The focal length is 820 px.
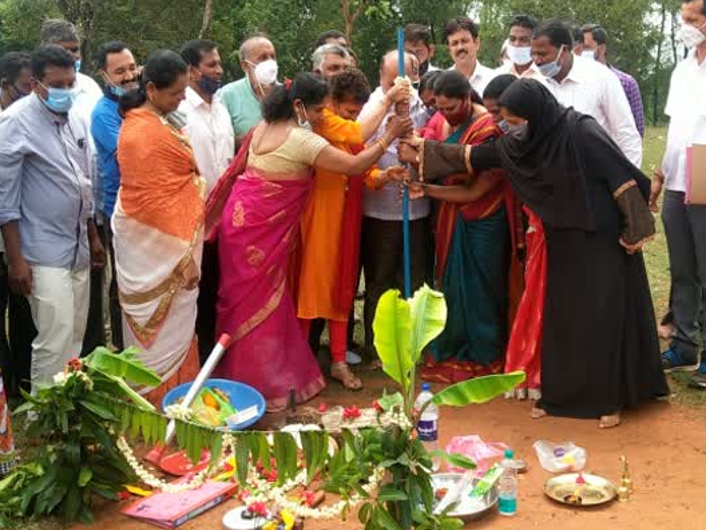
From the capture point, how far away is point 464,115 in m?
5.25

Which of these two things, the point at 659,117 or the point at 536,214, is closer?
the point at 536,214

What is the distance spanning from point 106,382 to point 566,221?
2.62 meters

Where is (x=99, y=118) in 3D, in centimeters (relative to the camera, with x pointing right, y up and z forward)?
(-163, 94, 528)

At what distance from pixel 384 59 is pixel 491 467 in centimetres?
316

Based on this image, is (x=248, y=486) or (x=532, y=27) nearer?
(x=248, y=486)

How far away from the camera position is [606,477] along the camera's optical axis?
13.6 ft

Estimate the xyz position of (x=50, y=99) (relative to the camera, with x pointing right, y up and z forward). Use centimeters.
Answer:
(-169, 92, 456)

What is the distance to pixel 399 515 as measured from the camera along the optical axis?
9.89 feet

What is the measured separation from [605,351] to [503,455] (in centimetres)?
93

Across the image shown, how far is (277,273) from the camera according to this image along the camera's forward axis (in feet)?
16.6

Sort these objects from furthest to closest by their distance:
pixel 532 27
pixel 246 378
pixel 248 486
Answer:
pixel 532 27
pixel 246 378
pixel 248 486

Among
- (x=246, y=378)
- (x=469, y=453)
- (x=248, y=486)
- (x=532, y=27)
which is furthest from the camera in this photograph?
(x=532, y=27)

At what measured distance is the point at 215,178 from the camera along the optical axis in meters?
5.57

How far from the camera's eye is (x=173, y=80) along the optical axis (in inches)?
178

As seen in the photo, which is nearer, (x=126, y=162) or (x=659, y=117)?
(x=126, y=162)

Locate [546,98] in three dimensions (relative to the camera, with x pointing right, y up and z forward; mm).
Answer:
(1086, 936, 4575)

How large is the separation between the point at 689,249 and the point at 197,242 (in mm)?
3203

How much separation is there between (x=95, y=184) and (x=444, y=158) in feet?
7.54

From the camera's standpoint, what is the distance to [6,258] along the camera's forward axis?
492 centimetres

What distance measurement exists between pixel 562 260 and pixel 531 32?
2.28m

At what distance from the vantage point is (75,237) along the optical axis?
15.5ft

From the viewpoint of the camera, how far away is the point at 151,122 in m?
4.54
